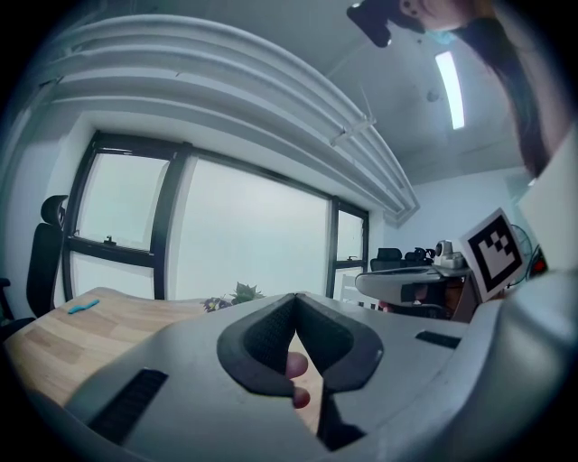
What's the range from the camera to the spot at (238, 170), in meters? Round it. 1.14m.
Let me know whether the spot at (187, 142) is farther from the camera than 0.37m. Yep.
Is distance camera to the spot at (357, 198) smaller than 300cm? Yep.
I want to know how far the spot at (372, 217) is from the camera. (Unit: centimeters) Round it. Close to 212cm.
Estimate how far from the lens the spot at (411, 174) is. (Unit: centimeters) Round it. That's 234cm.
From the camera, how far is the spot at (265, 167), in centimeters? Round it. The spot at (265, 167) sits about 121cm away.
